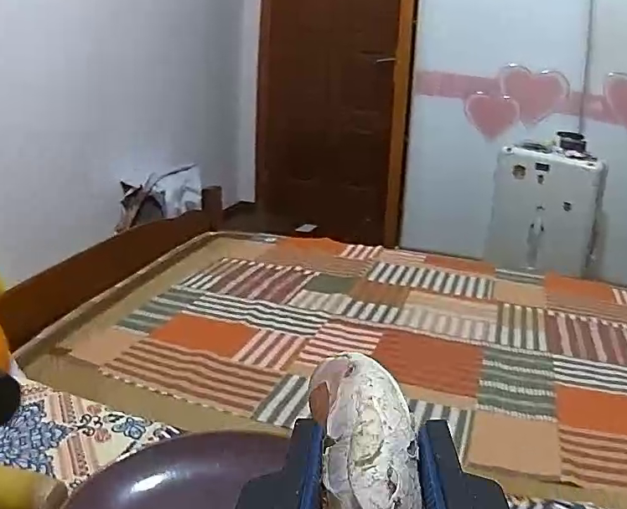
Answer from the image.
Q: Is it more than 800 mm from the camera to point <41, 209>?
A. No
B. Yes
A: B.
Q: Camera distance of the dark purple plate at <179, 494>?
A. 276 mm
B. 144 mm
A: A.
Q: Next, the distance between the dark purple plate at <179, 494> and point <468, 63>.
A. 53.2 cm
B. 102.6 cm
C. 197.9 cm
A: C.
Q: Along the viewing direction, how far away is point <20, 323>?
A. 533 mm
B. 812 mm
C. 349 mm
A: B.
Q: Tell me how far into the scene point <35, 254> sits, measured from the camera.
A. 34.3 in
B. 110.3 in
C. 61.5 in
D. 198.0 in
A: C.
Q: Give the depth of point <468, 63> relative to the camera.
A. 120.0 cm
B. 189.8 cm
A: B.
